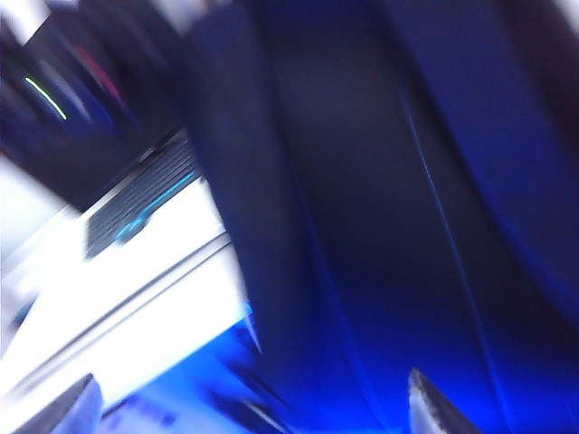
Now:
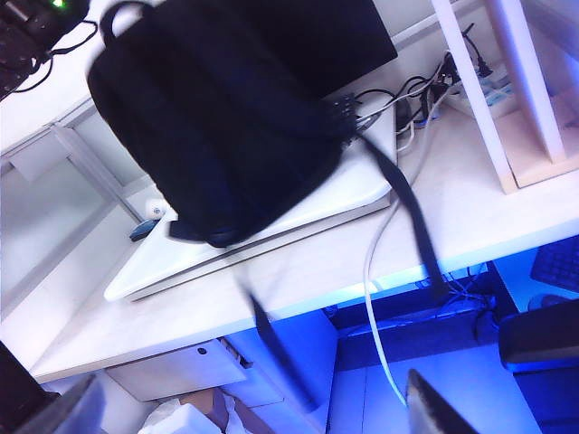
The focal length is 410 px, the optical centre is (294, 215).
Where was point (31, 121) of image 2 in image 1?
out of view
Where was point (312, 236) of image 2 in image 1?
[192, 271]
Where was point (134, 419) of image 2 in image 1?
out of view
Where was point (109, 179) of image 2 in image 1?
out of view
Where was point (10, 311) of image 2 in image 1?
out of view
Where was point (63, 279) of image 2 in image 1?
out of view
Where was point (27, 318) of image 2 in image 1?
out of view
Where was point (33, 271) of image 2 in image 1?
out of view
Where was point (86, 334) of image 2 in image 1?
out of view
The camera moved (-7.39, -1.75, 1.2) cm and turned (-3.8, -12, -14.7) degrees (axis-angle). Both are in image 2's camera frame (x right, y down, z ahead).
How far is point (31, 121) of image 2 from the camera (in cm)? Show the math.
In image 1: out of view, so can't triangulate
Depth ≈ 129.0 cm
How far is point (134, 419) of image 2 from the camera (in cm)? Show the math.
In image 1: out of view, so can't triangulate
Depth ≈ 113.7 cm
